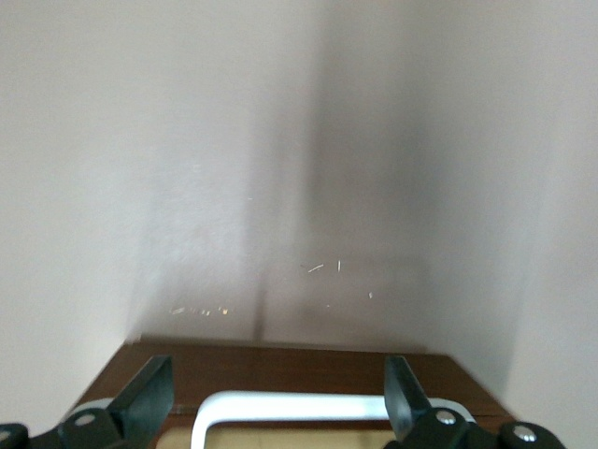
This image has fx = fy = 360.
Taking depth into account, what's the distance between the white handle located at x=308, y=408 and pixel x=507, y=402 (millimetres)?
=> 317
which is deeper the white handle located at x=308, y=408 or pixel x=358, y=320
=> pixel x=358, y=320
Calculate the distance from pixel x=277, y=172 to pixel x=144, y=345. In millimetres, please.
=> 209
For the log: distance between pixel x=78, y=284 and pixel x=358, y=320 (millimetres)?
=> 278
Along the viewing direction, how far away is pixel x=507, y=402 (millimetres)?
=> 421
Tell me how far into the scene pixel x=382, y=229 sits, measured from the camera. In millimetres, please.
=> 370
What's the camera's distance to pixel x=277, y=172 (millimetres)?
=> 348
What depth does the camera see pixel x=144, y=345 at (millimetres)?
=> 346
